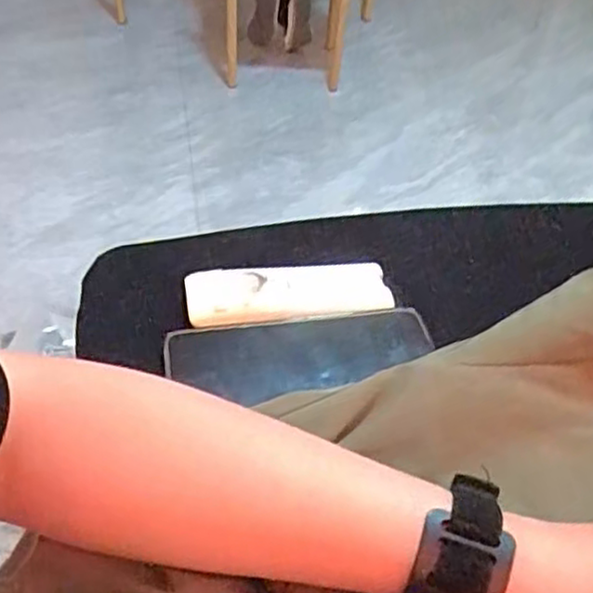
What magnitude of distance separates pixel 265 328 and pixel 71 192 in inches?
52.61

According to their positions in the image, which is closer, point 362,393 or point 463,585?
point 463,585

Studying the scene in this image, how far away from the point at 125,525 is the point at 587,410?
25.1cm

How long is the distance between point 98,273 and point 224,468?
0.733 ft

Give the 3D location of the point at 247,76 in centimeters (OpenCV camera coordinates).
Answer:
(-15.0, -67.3, 218.0)

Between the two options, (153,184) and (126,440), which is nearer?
(126,440)

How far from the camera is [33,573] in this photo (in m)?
0.338

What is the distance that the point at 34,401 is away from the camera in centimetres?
30.8

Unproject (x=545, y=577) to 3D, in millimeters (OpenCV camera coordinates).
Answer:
(95, 108, 274)

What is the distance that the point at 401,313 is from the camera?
466 millimetres

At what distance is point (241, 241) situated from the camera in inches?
20.90

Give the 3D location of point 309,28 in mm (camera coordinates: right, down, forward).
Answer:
(46, -993, 2640)

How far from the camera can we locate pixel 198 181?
173.4 cm

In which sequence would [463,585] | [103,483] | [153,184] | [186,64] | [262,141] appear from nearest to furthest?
[463,585]
[103,483]
[153,184]
[262,141]
[186,64]

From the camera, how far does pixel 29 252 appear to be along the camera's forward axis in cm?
155.1

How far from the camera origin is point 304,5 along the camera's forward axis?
250.6 centimetres

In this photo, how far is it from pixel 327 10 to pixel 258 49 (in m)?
0.428

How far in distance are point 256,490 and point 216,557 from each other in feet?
0.119

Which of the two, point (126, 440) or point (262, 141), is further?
point (262, 141)

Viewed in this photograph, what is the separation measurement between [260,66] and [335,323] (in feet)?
6.264

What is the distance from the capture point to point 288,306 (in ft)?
1.499

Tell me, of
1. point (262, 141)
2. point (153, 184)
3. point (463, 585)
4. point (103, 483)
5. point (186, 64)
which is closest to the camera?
point (463, 585)

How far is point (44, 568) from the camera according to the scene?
0.339m
